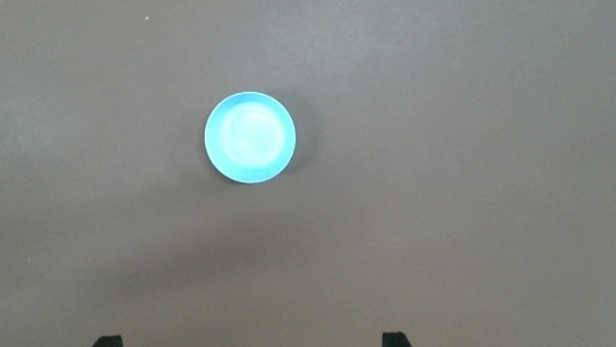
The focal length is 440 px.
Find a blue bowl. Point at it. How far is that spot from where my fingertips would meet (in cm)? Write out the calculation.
Where the fingertips would meet: pixel (253, 340), depth ~ 16.4 cm
Blue bowl: pixel (250, 128), depth ~ 60.8 cm
Forward = object depth - fingertip depth = 60.8 - 16.4 = 44.4 cm
Right of the fingertips ~ -3.3 cm
Down from the fingertips ~ -13.2 cm
Distance = sqrt(forward**2 + right**2 + down**2) = sqrt(44.4**2 + (-3.3)**2 + (-13.2)**2) = 46.4 cm
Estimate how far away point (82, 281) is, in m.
0.661
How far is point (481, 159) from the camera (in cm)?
62.6
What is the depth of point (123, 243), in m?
0.650
